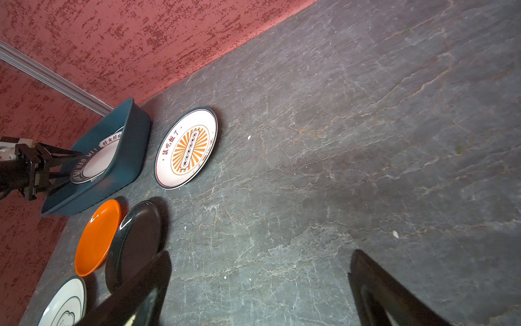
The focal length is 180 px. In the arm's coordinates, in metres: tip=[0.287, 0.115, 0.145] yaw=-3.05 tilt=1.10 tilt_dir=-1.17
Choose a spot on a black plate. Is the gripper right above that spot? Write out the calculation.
Black plate: pixel (134, 245)
Where the gripper would land: (319, 270)
Offset right in the picture ≈ -0.340 m
Offset up in the picture ≈ 0.045 m
Picture right, in the arm's axes = (cos(yaw), sin(yaw)) = (cos(-3.05), sin(-3.05)) = (-0.996, -0.091)
Picture up, in the arm's axes = (-sin(yaw), cos(yaw)) = (0.091, -0.996)
Move = offset right * picture right + offset up * picture up = -0.340 * (-0.996, -0.091) + 0.045 * (0.091, -0.996) = (0.343, -0.014) m
Goal = tip + move = (0.287, 0.115) + (0.343, -0.014) = (0.630, 0.101) m
Distance to move = sqrt(0.343^2 + (-0.014)^2) = 0.343 m
Lined up (within 0.02 m)? 0.343 >= 0.02, so no
